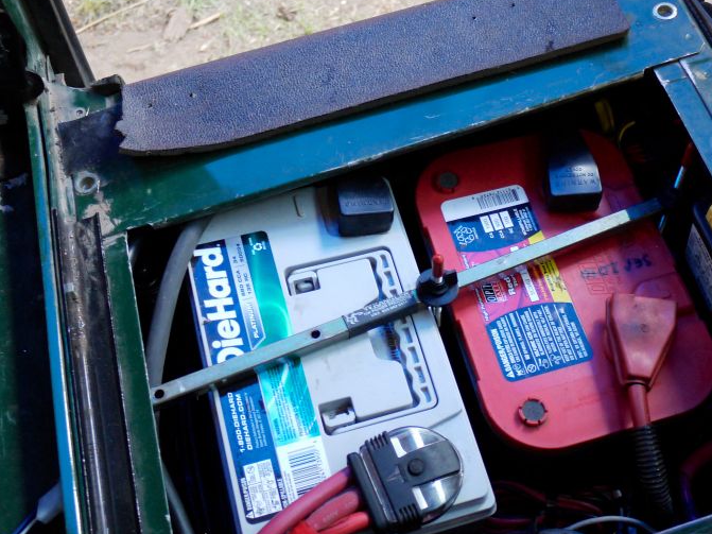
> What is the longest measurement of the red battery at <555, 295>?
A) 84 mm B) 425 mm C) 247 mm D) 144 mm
C
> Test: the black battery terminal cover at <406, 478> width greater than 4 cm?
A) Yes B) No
A
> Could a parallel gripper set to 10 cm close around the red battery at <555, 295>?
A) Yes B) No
B
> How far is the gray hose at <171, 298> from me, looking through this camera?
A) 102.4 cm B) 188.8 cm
A
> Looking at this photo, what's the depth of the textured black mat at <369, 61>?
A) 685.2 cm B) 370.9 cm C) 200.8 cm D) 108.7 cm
D
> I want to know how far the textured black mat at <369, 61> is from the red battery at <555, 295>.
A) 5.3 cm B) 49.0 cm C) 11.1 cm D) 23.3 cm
D
